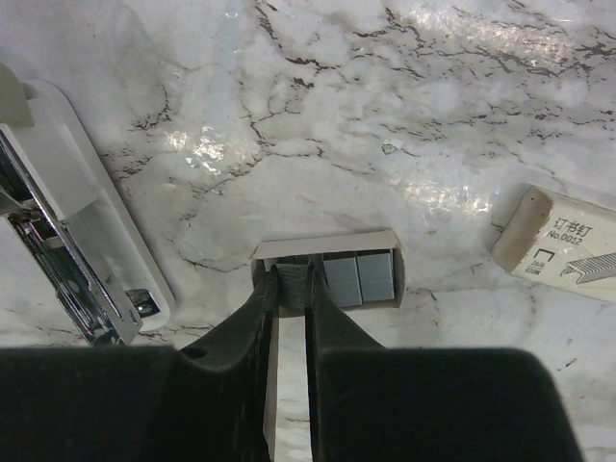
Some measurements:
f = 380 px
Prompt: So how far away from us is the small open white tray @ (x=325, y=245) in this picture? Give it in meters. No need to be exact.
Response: It's roughly 0.14 m from the lens.

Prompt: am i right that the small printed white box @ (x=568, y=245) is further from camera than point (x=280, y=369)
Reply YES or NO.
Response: NO

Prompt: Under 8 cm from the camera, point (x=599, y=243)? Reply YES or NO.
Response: NO

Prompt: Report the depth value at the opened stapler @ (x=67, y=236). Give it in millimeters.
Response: Roughly 124 mm.

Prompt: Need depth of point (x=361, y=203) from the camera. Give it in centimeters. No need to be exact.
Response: Approximately 14 cm.

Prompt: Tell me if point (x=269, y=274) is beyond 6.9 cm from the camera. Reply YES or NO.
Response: YES

